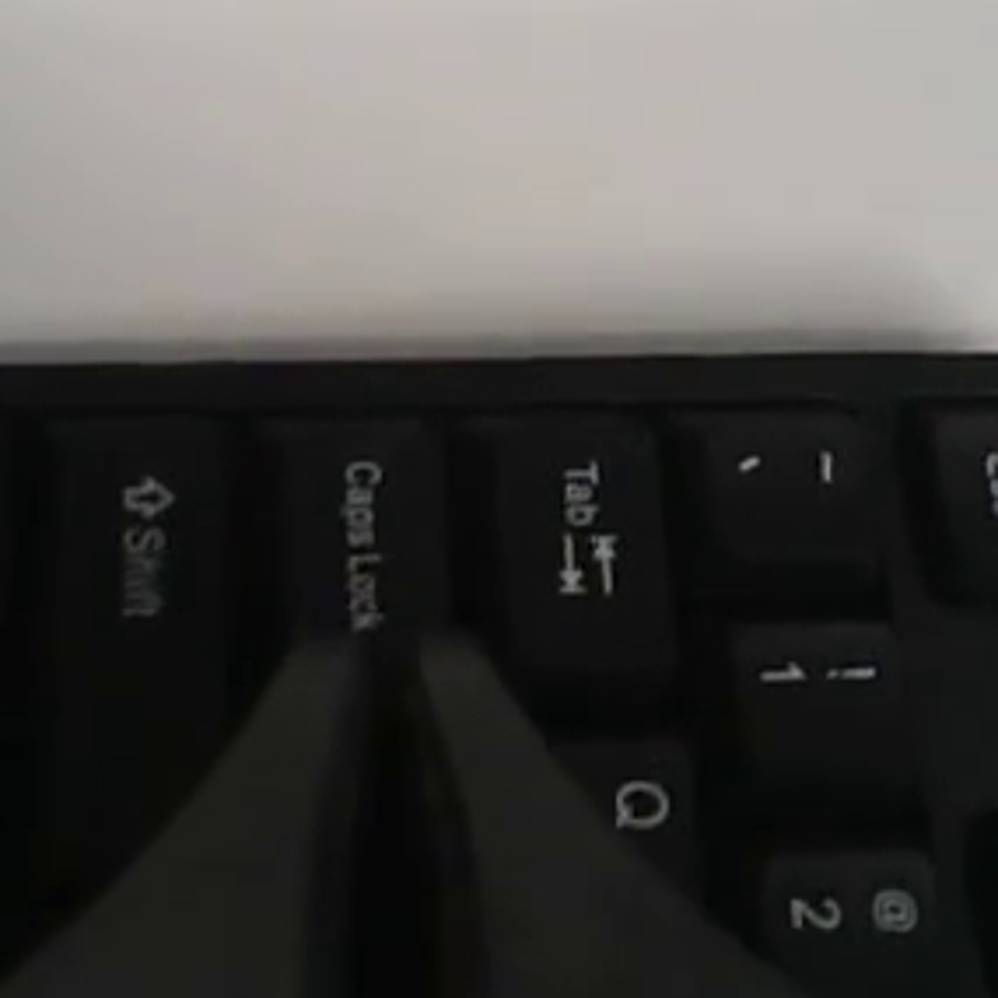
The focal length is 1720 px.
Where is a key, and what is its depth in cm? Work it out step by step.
Pixel: (134, 632)
Endpoints: (45, 659), (230, 664)
Size in pixels = sqrt((230 - 45)^2 + (664 - 659)^2) = 185 px
Physical size: about 1.5 cm
Distance = focal length * physical size / size in pixels = 1720 * 1.5 / 185 = 13.9 cm
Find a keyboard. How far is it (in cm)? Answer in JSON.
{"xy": [859, 628], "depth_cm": 14.8}
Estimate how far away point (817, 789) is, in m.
0.14
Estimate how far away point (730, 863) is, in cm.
14.1
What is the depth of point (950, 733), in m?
0.15
